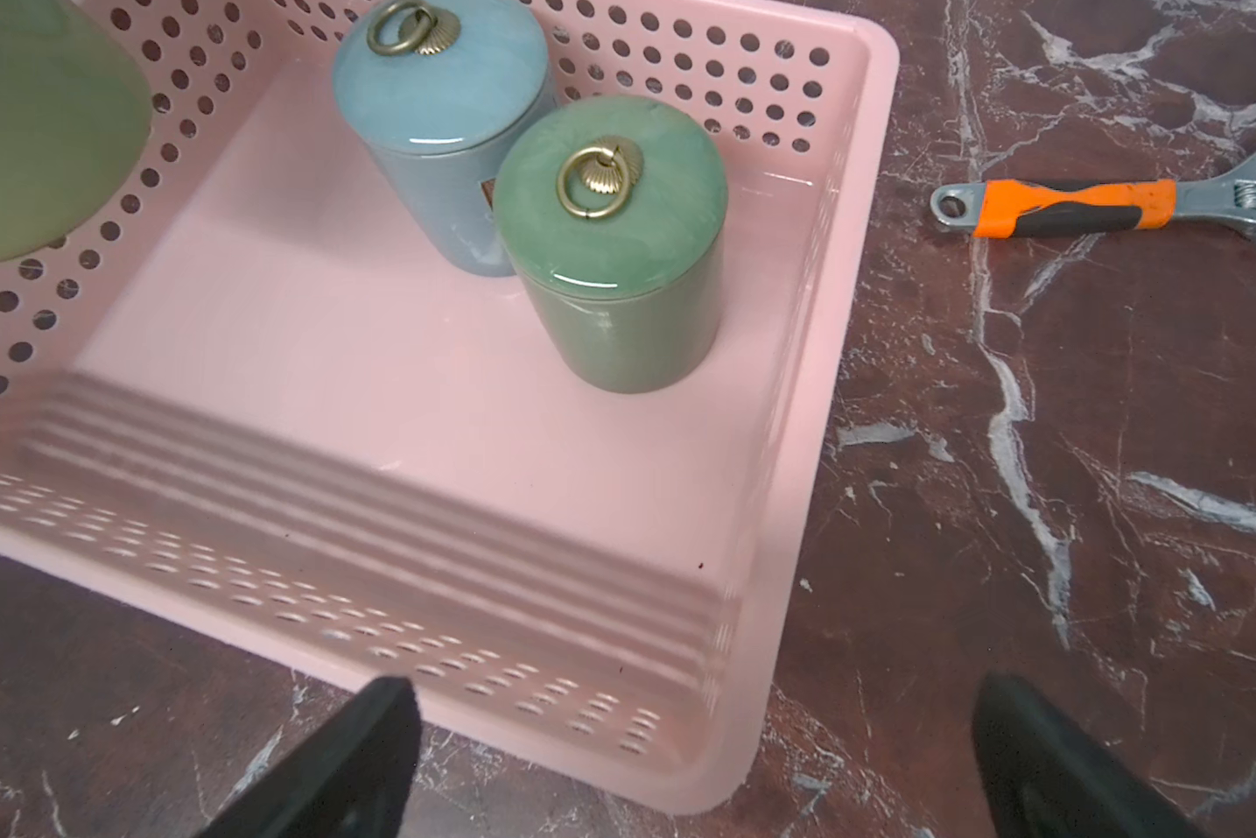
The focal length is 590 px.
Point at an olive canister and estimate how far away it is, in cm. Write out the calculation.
Position in the image: (611, 182)
Edges: (526, 288), (728, 193)
Span in pixels = sqrt((728 - 526)^2 + (288 - 193)^2) = 223 px
True span ≈ 7.3 cm
Depth = focal length * true span / span in pixels = 590 * 7.3 / 223 = 19.3 cm
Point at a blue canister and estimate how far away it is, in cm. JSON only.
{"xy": [441, 65], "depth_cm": 21.0}
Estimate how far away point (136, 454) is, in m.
0.256
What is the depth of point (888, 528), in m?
0.243
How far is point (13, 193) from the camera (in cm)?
15.9
